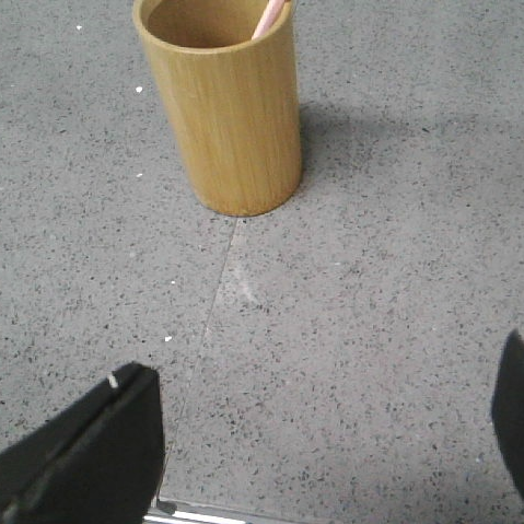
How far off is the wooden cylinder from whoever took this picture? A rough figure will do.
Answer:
277 millimetres
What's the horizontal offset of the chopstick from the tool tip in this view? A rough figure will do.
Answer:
32 millimetres left
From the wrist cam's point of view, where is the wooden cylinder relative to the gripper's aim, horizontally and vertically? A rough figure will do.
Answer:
48 millimetres left, then 52 millimetres up
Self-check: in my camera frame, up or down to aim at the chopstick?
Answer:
Up
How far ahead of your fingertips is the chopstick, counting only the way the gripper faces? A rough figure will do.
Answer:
214 millimetres
